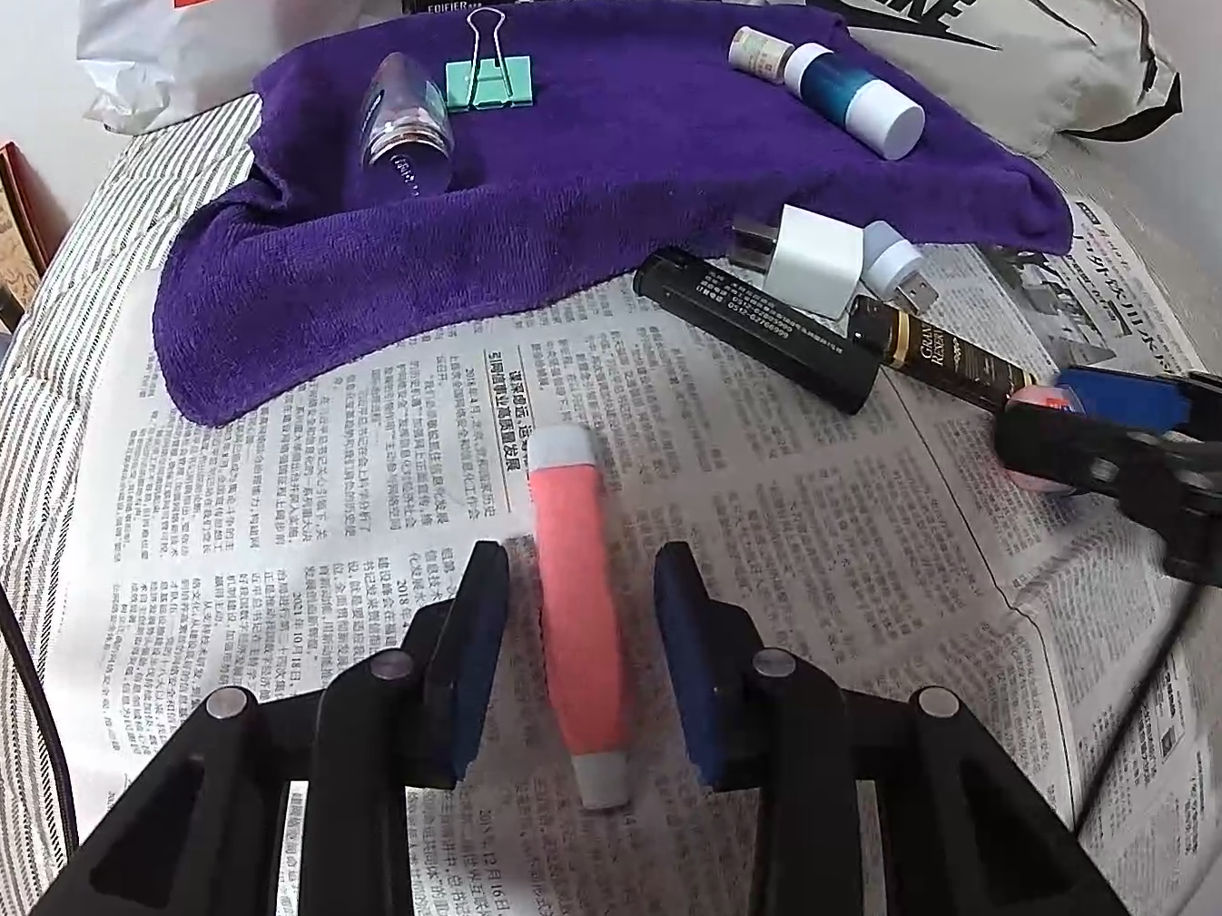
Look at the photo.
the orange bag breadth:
not found
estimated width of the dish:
no dish visible
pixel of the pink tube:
579,605
